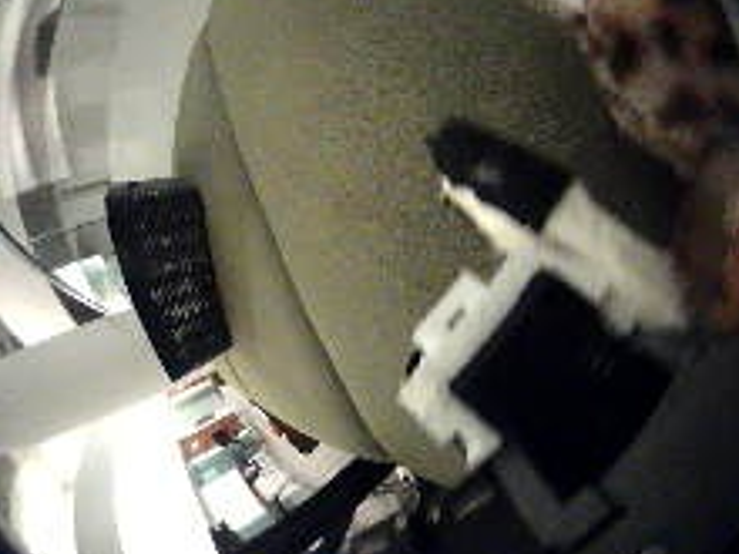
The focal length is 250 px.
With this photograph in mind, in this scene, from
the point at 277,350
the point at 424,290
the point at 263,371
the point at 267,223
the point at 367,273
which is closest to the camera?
the point at 424,290

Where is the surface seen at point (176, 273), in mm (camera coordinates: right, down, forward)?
(-300, 1, 335)

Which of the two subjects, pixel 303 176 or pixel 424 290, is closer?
pixel 424 290

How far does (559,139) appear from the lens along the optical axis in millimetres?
69

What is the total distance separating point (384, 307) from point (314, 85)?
6.02 inches

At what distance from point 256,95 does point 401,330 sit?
23.2 centimetres

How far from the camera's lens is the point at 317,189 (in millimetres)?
166

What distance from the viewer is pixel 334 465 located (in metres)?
1.931

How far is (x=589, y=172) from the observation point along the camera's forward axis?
6.6cm

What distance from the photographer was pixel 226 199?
287 mm

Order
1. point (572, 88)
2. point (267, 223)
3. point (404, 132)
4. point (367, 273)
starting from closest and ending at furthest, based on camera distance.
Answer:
point (572, 88), point (404, 132), point (367, 273), point (267, 223)

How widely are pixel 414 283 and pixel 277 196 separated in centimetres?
14.4

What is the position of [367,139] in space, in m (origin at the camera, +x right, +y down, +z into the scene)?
(-0.001, -0.074, 0.125)

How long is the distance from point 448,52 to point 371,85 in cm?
4.5

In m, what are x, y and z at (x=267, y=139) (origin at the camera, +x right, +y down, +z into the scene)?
(-0.089, -0.117, 0.190)

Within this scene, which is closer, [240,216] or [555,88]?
[555,88]

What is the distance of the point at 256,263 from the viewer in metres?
0.274

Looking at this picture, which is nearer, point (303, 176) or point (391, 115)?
point (391, 115)

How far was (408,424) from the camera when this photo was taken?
0.194m

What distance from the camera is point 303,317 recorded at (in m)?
0.247

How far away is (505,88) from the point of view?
74 millimetres

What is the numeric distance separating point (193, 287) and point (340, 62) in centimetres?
39.8

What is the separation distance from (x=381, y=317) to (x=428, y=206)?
8.1cm
